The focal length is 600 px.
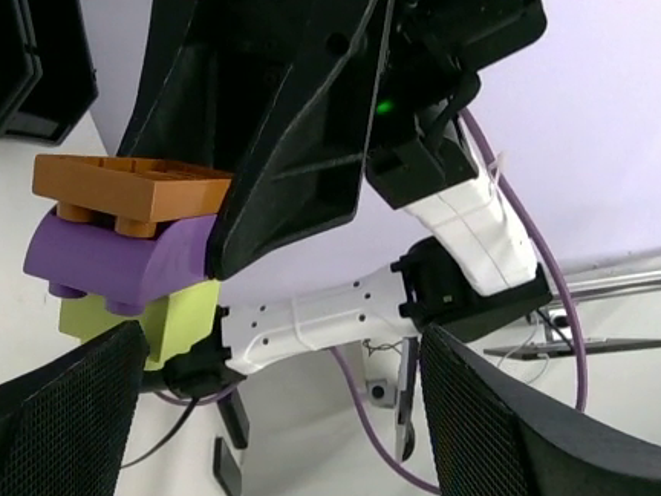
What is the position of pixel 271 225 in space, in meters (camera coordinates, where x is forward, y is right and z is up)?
(0.184, -0.018, 0.007)

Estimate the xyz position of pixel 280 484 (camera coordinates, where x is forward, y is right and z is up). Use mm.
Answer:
(1534, -130, -614)

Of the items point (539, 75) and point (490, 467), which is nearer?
point (490, 467)

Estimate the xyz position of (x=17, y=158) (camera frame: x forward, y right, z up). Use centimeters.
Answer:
(53.5, -28.7, 8.2)

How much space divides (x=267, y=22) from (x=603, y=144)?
2.617 ft

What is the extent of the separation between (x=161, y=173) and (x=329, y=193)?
73mm

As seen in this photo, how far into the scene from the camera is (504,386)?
103 millimetres

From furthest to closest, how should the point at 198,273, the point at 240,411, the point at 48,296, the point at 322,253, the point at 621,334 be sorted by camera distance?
1. the point at 621,334
2. the point at 240,411
3. the point at 322,253
4. the point at 48,296
5. the point at 198,273

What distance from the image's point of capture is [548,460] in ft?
0.239

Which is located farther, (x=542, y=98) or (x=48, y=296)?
(x=542, y=98)

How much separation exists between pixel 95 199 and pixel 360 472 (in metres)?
1.524

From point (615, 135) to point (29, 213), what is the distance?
0.770 metres

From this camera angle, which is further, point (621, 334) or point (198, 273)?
point (621, 334)

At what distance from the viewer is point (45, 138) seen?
53.6 cm

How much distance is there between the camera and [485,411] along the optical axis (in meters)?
0.095

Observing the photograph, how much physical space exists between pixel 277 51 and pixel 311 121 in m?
0.033

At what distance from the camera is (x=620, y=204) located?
3.129 ft

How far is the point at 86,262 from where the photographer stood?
0.426 feet

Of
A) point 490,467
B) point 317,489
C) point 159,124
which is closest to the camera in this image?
point 490,467

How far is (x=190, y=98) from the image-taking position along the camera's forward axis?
201mm

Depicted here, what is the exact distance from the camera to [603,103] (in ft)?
2.743

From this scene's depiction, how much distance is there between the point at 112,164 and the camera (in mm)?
152
